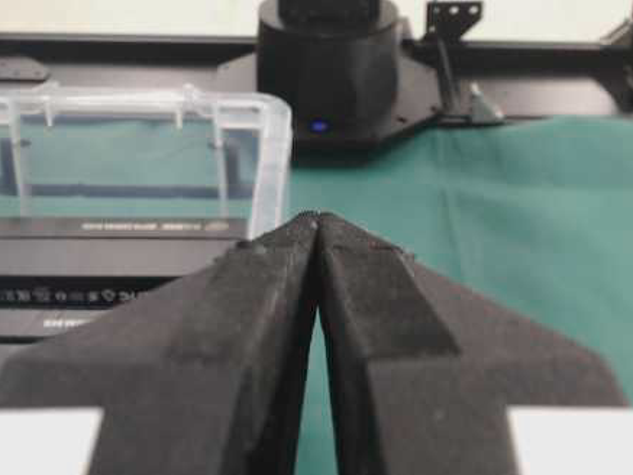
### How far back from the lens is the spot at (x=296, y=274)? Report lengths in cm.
13.4 cm

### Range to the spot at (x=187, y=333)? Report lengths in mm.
101 mm

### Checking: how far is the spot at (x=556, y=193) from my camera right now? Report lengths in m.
0.718 m

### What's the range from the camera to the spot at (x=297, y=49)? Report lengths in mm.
738 mm

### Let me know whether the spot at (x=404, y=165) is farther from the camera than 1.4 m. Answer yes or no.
No

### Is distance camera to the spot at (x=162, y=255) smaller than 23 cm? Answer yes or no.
No

